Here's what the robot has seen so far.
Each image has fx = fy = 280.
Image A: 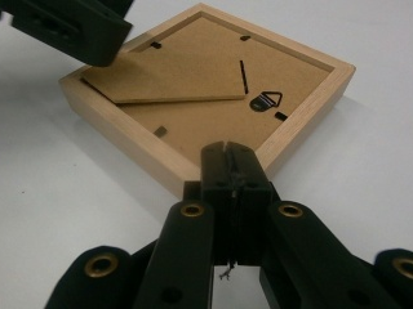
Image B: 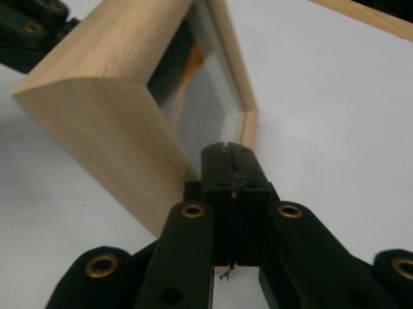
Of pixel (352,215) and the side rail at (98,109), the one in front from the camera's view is the side rail at (98,109).
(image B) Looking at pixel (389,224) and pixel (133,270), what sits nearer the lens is pixel (133,270).
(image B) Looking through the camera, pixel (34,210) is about 6.6 inches away.
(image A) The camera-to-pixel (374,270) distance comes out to 2.2 inches.
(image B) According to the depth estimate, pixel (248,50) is 11.4 inches from the camera.
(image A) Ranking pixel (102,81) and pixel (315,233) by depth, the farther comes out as pixel (102,81).
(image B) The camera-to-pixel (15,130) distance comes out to 8.2 inches.
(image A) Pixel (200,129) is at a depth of 5.4 inches.
